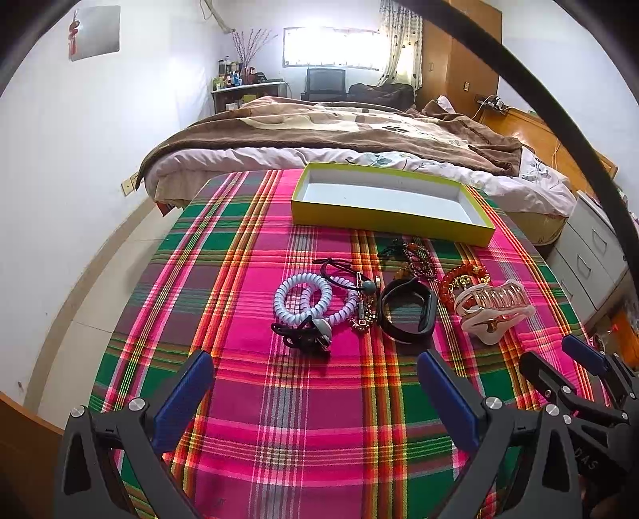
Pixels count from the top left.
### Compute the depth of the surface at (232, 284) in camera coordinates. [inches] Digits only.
9.3

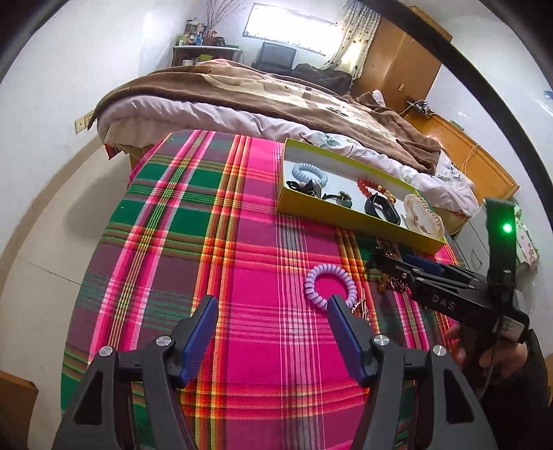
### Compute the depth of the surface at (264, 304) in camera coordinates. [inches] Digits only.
6.6

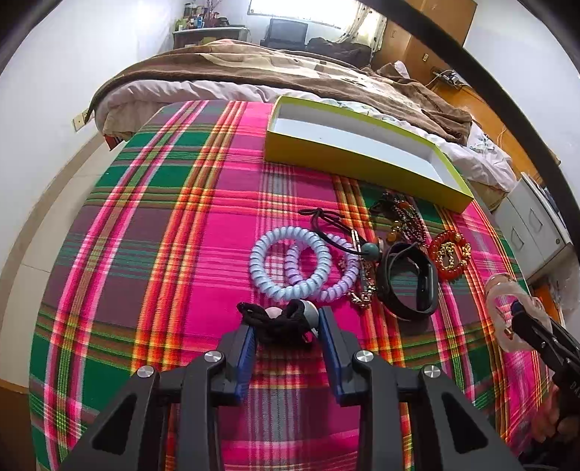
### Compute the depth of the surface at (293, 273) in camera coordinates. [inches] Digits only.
5.7

